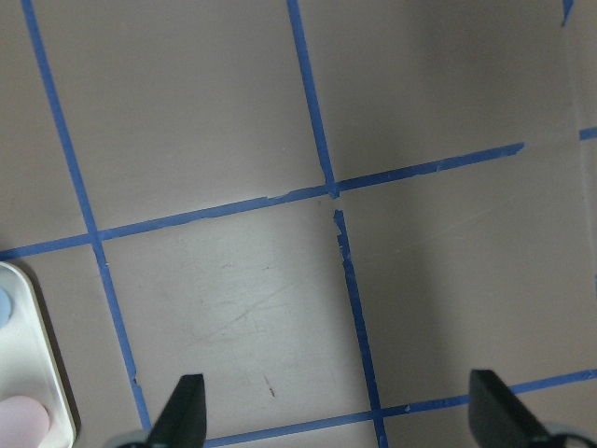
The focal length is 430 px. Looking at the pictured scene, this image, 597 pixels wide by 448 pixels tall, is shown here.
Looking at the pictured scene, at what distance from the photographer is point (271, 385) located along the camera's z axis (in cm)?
44.8

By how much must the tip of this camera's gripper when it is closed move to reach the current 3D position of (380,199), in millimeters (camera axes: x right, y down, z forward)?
(64, -83, 259)

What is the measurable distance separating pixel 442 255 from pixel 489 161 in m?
0.10

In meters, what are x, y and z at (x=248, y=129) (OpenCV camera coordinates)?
(-0.050, -0.092, 0.411)

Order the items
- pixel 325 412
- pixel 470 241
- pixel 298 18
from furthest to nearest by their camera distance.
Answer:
1. pixel 325 412
2. pixel 470 241
3. pixel 298 18

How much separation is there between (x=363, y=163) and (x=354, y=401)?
244mm

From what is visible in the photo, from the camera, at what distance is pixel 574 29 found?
0.40 metres

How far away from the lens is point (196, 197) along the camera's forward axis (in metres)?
0.42

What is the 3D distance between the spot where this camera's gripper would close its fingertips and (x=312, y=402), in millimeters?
316

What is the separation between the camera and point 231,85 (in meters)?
0.41

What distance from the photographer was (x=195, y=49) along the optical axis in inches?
15.80

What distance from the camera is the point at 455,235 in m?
0.42

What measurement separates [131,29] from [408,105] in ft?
0.87

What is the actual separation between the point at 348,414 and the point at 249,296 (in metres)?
0.16

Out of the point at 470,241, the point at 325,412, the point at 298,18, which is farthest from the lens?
the point at 325,412

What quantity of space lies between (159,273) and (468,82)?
0.35 meters

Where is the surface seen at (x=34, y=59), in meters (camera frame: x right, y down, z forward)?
(-0.251, -0.157, 0.405)

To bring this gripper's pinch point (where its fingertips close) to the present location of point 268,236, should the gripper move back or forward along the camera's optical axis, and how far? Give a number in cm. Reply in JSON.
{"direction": "forward", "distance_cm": 26.5}

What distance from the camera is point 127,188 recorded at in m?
0.42

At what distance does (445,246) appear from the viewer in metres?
0.42

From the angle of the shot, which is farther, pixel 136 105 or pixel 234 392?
pixel 234 392

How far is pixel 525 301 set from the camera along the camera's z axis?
0.43 m

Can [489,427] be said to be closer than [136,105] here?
Yes

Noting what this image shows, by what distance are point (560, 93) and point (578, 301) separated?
0.20 meters

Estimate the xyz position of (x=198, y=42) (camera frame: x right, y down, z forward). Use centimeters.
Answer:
(-9.5, -17.0, 40.1)

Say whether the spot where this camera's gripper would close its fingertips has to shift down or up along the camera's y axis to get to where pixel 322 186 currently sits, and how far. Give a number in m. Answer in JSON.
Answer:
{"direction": "up", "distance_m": 0.096}

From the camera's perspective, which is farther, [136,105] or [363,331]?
[363,331]
